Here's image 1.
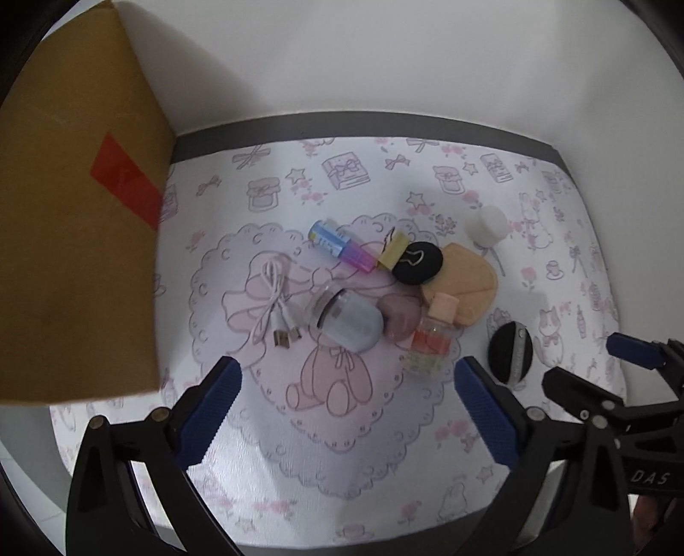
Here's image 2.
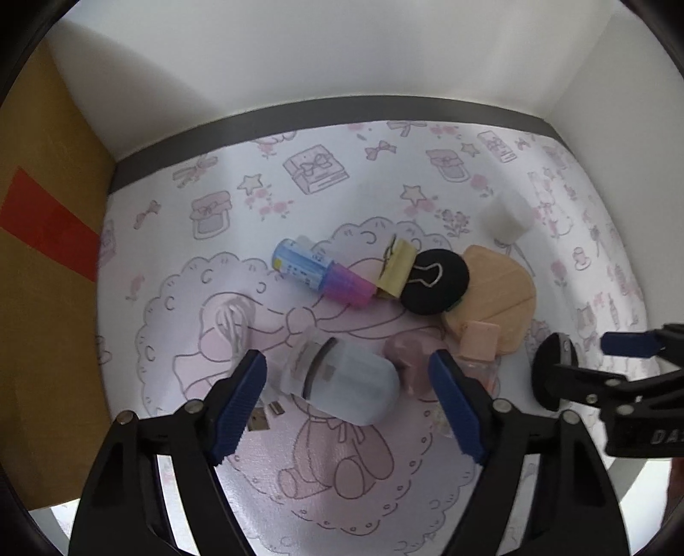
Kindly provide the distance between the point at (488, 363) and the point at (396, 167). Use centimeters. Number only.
15.1
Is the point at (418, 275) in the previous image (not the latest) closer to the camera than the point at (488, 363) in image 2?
no
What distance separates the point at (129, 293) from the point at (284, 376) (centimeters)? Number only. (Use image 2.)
12.8
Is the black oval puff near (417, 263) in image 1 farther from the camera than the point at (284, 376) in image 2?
yes
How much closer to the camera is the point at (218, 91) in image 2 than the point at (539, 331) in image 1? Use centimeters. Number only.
4.5
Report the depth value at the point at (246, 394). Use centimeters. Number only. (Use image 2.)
8.7
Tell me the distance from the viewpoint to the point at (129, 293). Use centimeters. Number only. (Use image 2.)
13.7
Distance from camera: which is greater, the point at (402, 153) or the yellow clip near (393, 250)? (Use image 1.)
point at (402, 153)
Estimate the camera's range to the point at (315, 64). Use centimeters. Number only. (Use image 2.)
17.3
